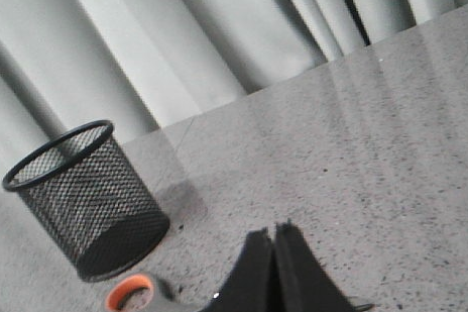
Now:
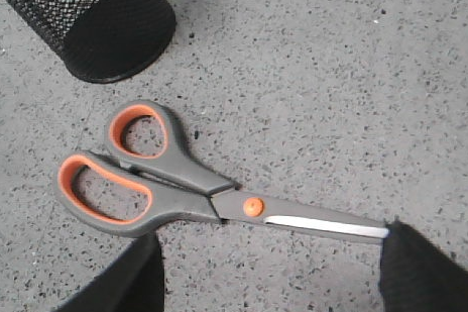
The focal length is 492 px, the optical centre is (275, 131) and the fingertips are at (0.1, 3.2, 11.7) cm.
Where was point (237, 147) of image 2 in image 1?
[214, 287]
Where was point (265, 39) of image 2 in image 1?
[238, 212]
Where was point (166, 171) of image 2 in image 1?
out of view
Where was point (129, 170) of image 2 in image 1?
out of view
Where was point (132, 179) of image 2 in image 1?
out of view
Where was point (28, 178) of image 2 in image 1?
out of view
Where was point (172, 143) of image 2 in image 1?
[157, 293]
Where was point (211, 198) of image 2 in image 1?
out of view
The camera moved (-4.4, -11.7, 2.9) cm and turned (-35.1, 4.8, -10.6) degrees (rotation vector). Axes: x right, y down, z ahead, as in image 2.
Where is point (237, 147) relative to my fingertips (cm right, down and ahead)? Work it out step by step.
Same point in image 1: (214, 287)
Lens distortion: small
Without the rotation = (214, 287) rotated by (35.1, -4.8, 10.6) degrees = (171, -41)
Parallax in y = -41 − 147 = -188 px
Pixels from centre = -41 − 131 = -172 px
Depth = (focal length × move down − pixels from centre × move ahead) ÷ parallax = (492 × (-11.7) − (-172) × 2.9) ÷ (-188) = (-5756.4 − (-498.8)) ÷ (-188) = -5257.6 ÷ (-188) = 28.0 cm
Right of the camera = (x − centre x) × depth ÷ focal length = (237 − 275) × 28.0 ÷ 492 = -2.2 cm
Down from the camera = (y − centre y) × depth ÷ focal length = (147 − 131) × 28.0 ÷ 492 = 0.9 cm
Offset = (right, down, depth) − fingertips = (-2.2, 0.9, 28.0) − (0.1, 3.2, 11.7) = (-2.3, -2.3, 16.3) cm
Would the fingertips close on that exact spot? no
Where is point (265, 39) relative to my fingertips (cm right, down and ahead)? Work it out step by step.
Same point in image 1: (238, 212)
Lens distortion: small
Without the rotation = (238, 212) rotated by (35.1, -4.8, 10.6) degrees = (204, -120)
Parallax in y = -120 − 39 = -159 px
Pixels from centre = -120 − 131 = -251 px
Depth = (focal length × move down − pixels from centre × move ahead) ÷ parallax = (492 × (-11.7) − (-251) × 2.9) ÷ (-159) = (-5756.4 − (-727.9)) ÷ (-159) = -5028.5 ÷ (-159) = 31.6 cm
Right of the camera = (x − centre x) × depth ÷ focal length = (265 − 275) × 31.6 ÷ 492 = -0.6 cm
Down from the camera = (y − centre y) × depth ÷ focal length = (39 − 131) × 31.6 ÷ 492 = -5.9 cm
Offset = (right, down, depth) − fingertips = (-0.6, -5.9, 31.6) − (0.1, 3.2, 11.7) = (-0.7, -9.1, 19.9) cm
Would the fingertips close on that exact spot? no
